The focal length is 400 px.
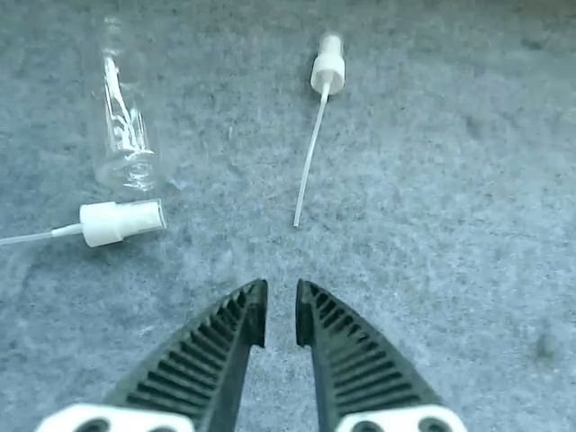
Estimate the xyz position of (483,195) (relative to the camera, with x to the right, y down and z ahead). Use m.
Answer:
(0.123, -0.014, 0.271)

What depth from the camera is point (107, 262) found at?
22.1cm

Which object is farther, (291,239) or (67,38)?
(67,38)

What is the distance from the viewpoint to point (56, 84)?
258 millimetres

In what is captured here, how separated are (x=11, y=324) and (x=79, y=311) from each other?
0.107 ft

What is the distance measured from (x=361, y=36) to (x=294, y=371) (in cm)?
24.3

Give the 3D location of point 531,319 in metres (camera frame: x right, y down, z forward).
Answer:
(0.138, 0.061, 0.242)

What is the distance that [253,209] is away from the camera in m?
0.244

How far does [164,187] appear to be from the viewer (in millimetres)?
241

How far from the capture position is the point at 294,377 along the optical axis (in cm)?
21.2

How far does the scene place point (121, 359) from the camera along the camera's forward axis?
8.04 inches

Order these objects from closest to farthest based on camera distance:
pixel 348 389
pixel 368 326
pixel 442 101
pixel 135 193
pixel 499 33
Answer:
pixel 348 389, pixel 368 326, pixel 135 193, pixel 442 101, pixel 499 33

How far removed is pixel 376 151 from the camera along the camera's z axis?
0.272m

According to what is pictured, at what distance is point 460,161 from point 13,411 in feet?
0.957

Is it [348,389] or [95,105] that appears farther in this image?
[95,105]

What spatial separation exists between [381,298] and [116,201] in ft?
0.533

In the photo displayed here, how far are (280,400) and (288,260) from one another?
7.4 cm

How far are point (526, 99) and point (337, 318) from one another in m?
0.280

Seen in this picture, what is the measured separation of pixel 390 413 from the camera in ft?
0.246

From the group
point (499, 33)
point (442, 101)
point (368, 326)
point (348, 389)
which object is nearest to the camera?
point (348, 389)

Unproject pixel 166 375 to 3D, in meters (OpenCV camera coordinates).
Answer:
(-0.028, 0.033, 0.085)

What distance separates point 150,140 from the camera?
252 millimetres
